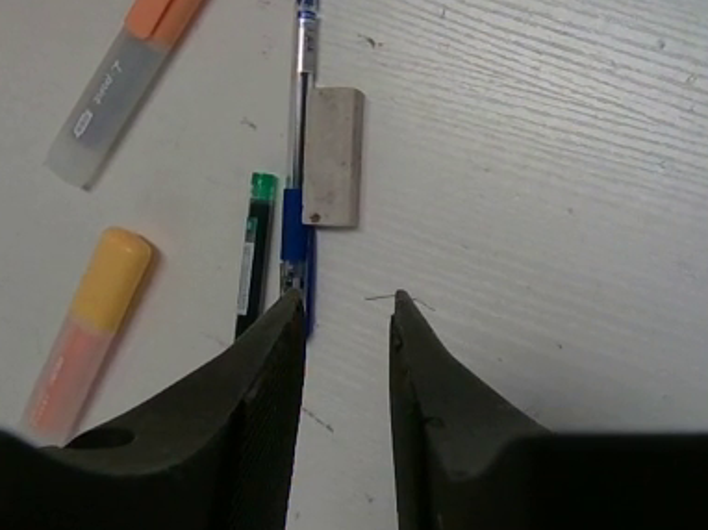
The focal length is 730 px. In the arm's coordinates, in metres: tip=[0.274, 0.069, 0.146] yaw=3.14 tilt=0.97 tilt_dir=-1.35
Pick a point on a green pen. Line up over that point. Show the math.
Green pen: at (251, 297)
Where the gripper would land: (470, 285)
Offset right in the picture ≈ -0.091 m
Offset up in the picture ≈ -0.006 m
Picture right, in the arm's axes = (cos(yaw), sin(yaw)) = (cos(3.14), sin(3.14)) = (-1.000, 0.002)
Picture up, in the arm's axes = (-sin(yaw), cos(yaw)) = (-0.002, -1.000)
Move = offset right * picture right + offset up * picture up = -0.091 * (-1.000, 0.002) + (-0.006) * (-0.002, -1.000) = (0.091, 0.006) m
New position = tip + move = (0.274, 0.069) + (0.091, 0.006) = (0.365, 0.075) m
Distance to move = sqrt(0.091^2 + 0.006^2) = 0.091 m
Lined up before moving (within 0.02 m)? 0.091 >= 0.02, so no
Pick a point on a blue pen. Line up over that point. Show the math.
Blue pen: at (295, 234)
Where the gripper would land: (470, 285)
Offset right in the picture ≈ -0.070 m
Offset up in the picture ≈ 0.020 m
Picture right, in the arm's axes = (cos(yaw), sin(yaw)) = (cos(3.14), sin(3.14)) = (-1.000, 0.002)
Picture up, in the arm's axes = (-sin(yaw), cos(yaw)) = (-0.002, -1.000)
Move = offset right * picture right + offset up * picture up = -0.070 * (-1.000, 0.002) + 0.020 * (-0.002, -1.000) = (0.070, -0.020) m
New position = tip + move = (0.274, 0.069) + (0.070, -0.020) = (0.344, 0.049) m
Distance to move = sqrt(0.070^2 + (-0.020)^2) = 0.073 m
Lined up before moving (within 0.02 m)? 0.073 >= 0.02, so no
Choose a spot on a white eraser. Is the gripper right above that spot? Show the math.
White eraser: at (336, 108)
Where the gripper would land: (470, 285)
Offset right in the picture ≈ -0.051 m
Offset up in the picture ≈ 0.070 m
Picture right, in the arm's axes = (cos(yaw), sin(yaw)) = (cos(3.14), sin(3.14)) = (-1.000, 0.002)
Picture up, in the arm's axes = (-sin(yaw), cos(yaw)) = (-0.002, -1.000)
Move = offset right * picture right + offset up * picture up = -0.051 * (-1.000, 0.002) + 0.070 * (-0.002, -1.000) = (0.051, -0.070) m
New position = tip + move = (0.274, 0.069) + (0.051, -0.070) = (0.325, -0.001) m
Distance to move = sqrt(0.051^2 + (-0.070)^2) = 0.087 m
Lined up (within 0.02 m)? 0.087 >= 0.02, so no
